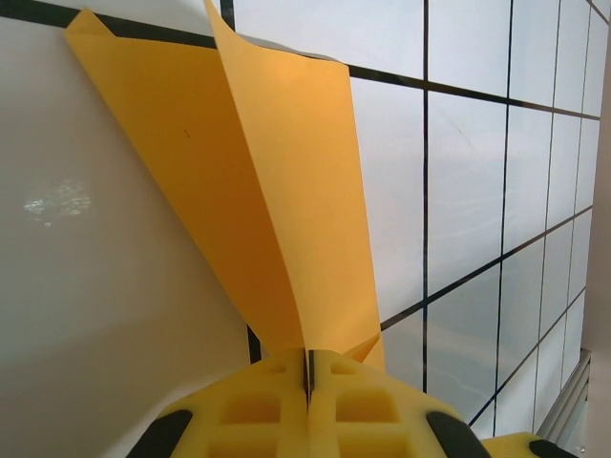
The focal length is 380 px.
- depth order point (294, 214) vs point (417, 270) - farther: point (417, 270)
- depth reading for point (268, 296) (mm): 110
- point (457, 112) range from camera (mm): 187
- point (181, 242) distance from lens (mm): 94
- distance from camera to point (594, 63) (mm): 379
